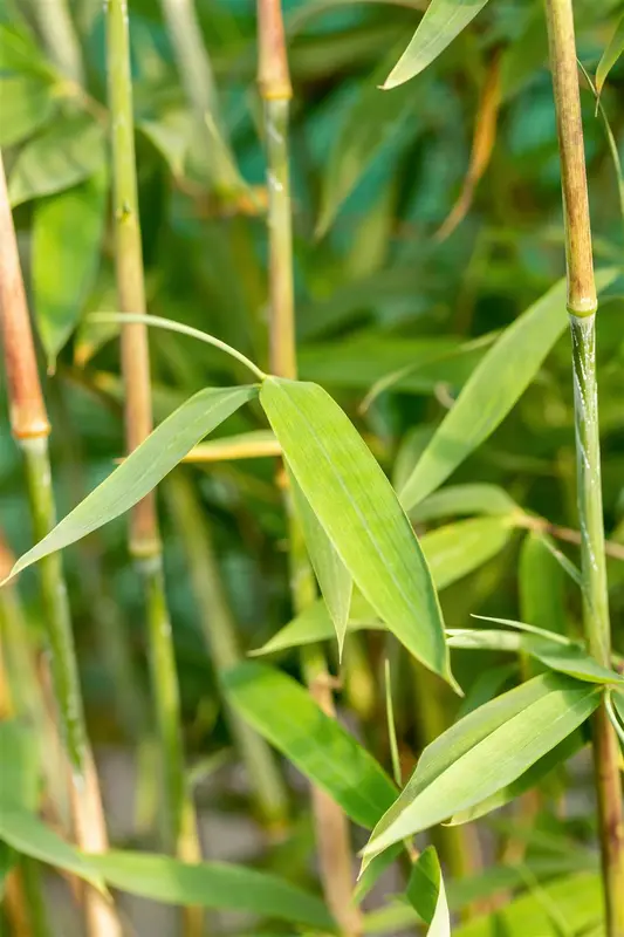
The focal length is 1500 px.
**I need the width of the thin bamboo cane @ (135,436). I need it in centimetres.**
1

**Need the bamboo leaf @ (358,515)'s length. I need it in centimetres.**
11

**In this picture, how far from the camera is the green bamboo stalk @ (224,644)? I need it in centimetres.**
75

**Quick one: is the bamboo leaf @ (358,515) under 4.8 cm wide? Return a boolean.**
True

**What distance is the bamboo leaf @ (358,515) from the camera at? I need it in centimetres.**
45

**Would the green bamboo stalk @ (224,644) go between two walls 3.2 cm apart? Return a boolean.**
True

